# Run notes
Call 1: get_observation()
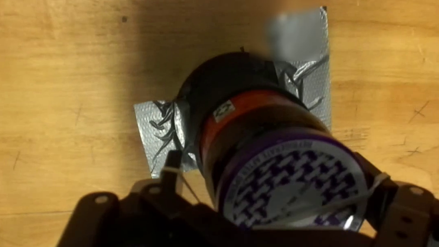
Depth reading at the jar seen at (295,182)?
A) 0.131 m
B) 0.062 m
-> A
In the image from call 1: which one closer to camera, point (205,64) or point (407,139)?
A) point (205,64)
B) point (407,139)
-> A
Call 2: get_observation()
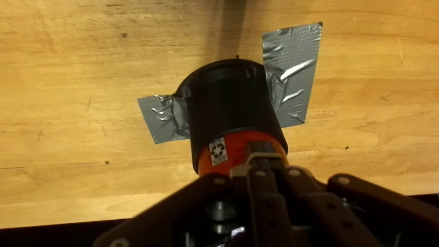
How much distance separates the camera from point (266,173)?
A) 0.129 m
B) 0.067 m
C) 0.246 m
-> A
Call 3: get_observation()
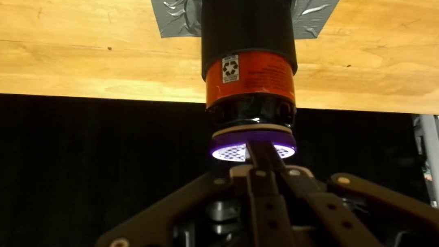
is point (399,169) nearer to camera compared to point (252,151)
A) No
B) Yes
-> A
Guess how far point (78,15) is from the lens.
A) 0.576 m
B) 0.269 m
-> B
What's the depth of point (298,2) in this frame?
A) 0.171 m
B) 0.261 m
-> B
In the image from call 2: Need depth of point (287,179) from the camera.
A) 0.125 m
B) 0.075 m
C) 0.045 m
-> A
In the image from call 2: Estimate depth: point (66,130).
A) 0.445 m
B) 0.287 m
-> B
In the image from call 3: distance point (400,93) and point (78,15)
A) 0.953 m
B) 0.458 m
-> B
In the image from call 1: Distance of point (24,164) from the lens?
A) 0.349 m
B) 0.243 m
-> B
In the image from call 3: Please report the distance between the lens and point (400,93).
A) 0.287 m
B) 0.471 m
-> B
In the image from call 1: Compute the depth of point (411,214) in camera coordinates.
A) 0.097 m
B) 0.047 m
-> A
